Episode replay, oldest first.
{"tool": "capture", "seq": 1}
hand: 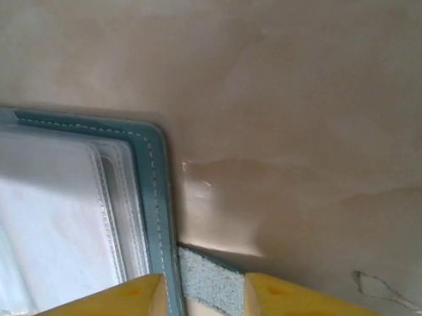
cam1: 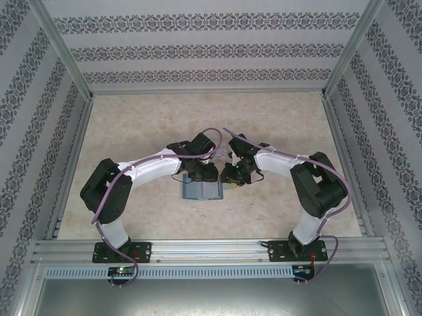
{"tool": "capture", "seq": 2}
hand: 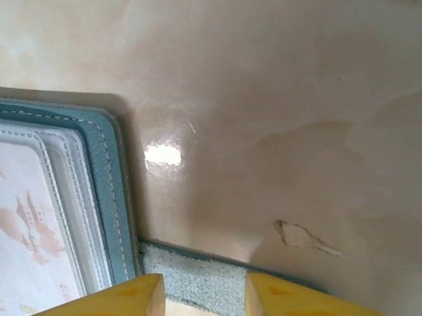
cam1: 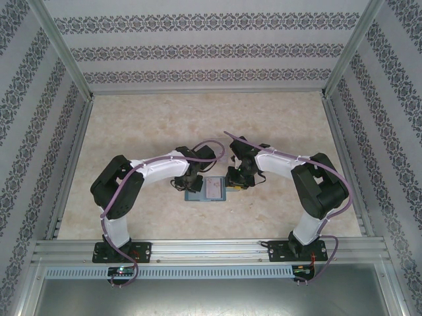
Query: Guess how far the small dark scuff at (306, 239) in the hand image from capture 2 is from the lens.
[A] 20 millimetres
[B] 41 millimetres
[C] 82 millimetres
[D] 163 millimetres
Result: [C] 82 millimetres
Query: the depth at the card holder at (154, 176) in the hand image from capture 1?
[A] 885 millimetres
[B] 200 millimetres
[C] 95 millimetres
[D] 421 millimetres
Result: [C] 95 millimetres
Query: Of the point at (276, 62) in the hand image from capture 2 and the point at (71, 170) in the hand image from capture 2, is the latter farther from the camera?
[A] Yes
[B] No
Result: [A] Yes
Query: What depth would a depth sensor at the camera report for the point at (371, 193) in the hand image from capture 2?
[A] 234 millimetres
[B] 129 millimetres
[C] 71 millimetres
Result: [C] 71 millimetres
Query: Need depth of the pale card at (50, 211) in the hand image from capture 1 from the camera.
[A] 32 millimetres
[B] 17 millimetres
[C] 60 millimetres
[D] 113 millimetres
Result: [D] 113 millimetres
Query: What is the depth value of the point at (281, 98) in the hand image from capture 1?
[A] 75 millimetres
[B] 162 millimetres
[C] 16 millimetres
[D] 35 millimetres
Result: [A] 75 millimetres
